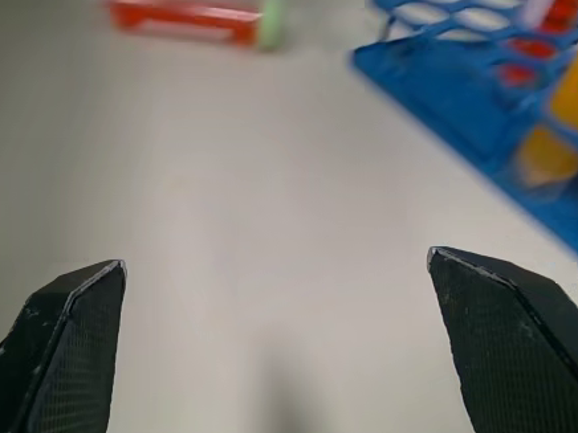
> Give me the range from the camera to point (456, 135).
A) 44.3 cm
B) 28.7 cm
B)
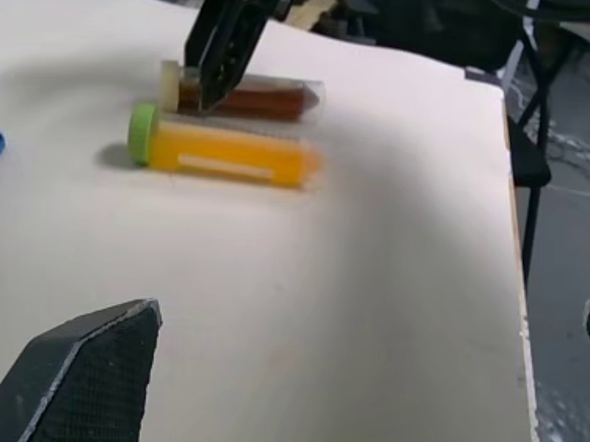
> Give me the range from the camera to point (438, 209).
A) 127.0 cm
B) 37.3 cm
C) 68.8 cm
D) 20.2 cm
B)
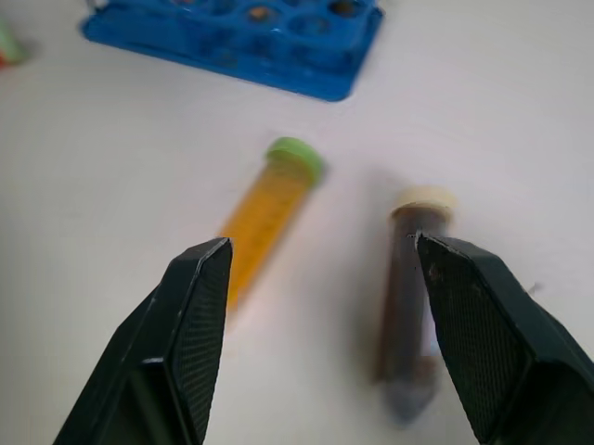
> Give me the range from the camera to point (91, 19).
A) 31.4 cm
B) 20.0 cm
A)
